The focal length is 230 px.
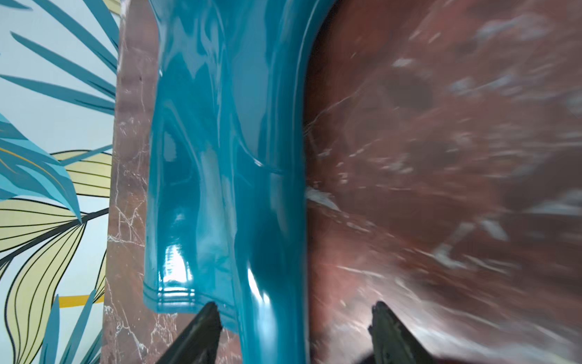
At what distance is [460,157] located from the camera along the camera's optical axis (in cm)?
10.2

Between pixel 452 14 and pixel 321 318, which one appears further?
pixel 321 318

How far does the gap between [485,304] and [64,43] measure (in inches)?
19.01

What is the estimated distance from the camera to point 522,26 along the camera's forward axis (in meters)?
0.09

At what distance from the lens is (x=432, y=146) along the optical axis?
107 millimetres

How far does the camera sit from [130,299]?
282mm

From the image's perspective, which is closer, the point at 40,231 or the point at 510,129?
the point at 510,129

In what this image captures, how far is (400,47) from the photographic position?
0.11 metres

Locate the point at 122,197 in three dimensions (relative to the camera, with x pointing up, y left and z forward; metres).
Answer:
(-0.018, 0.205, 0.289)

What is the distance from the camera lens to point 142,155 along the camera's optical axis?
261 millimetres

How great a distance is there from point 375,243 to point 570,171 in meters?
0.08

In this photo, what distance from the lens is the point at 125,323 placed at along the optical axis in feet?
0.95

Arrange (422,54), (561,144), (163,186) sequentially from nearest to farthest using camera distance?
1. (561,144)
2. (422,54)
3. (163,186)

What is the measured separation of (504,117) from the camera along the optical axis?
93mm

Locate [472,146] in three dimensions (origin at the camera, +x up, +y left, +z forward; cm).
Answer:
(1.4, -7.8, 9.9)

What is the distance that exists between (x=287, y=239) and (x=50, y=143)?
0.38 metres

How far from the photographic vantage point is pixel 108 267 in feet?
1.04

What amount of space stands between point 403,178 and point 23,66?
1.408 feet

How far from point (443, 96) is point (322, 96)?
0.06 m

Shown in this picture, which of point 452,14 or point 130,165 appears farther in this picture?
point 130,165

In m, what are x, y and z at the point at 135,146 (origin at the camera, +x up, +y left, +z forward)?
(0.037, 0.177, 0.270)

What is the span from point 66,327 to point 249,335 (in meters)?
0.41

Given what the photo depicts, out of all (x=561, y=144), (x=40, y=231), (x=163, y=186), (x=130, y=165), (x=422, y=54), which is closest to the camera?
(x=561, y=144)
